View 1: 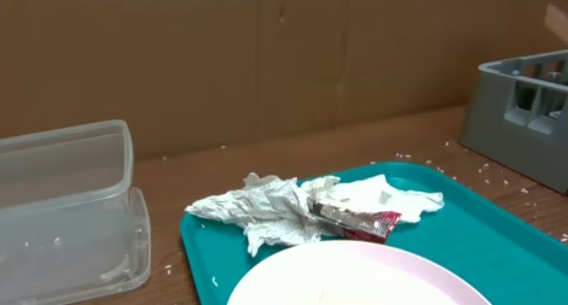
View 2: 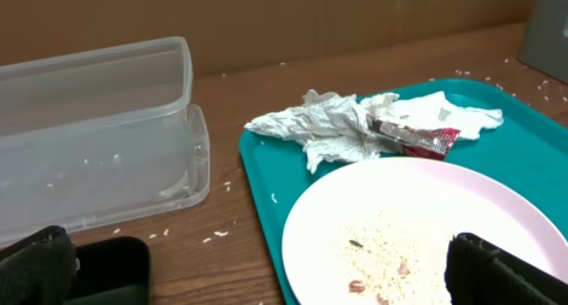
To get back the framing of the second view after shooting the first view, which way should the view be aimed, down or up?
down
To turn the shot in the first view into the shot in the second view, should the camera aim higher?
no
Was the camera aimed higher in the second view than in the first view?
no
